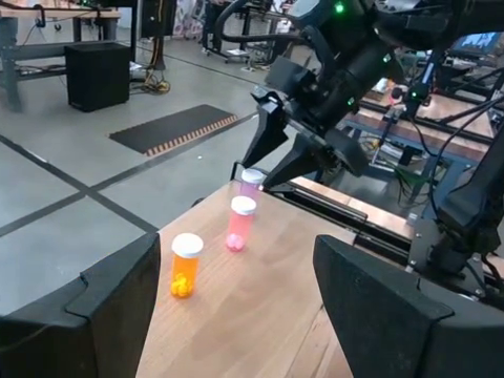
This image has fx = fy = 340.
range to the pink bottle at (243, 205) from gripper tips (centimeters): 26.8
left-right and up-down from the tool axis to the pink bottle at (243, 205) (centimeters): 2.2 to the right, 8.7 down
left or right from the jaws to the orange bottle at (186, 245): left
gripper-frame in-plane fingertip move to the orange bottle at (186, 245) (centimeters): 3.5 to the left, 9.4 down
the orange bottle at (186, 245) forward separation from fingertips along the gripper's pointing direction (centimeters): 17.4
